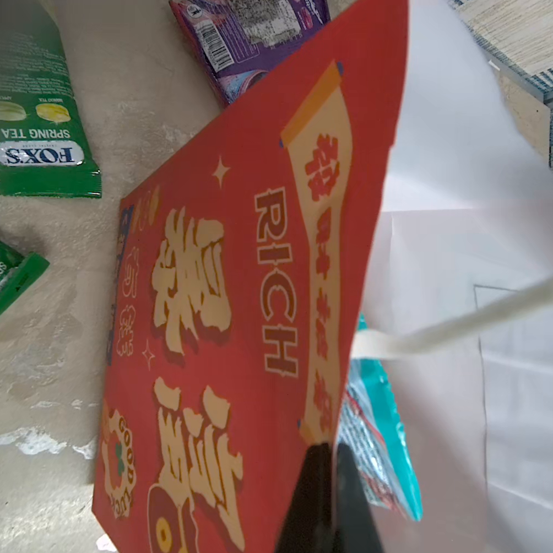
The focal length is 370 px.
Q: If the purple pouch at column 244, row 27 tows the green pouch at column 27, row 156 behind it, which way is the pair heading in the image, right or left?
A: right
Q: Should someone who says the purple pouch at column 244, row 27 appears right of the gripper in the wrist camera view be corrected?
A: yes
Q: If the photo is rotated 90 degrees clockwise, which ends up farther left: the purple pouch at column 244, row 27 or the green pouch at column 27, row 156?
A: the green pouch
